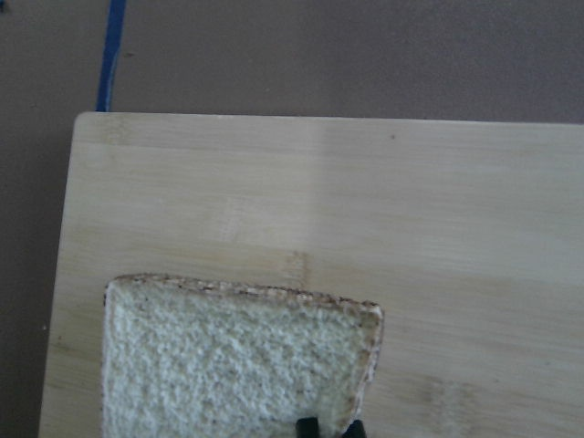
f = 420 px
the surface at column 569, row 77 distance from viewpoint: 160 millimetres
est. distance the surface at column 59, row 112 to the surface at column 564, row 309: 249 millimetres
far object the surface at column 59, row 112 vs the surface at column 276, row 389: The surface at column 59, row 112
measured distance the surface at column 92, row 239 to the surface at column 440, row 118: 163 millimetres
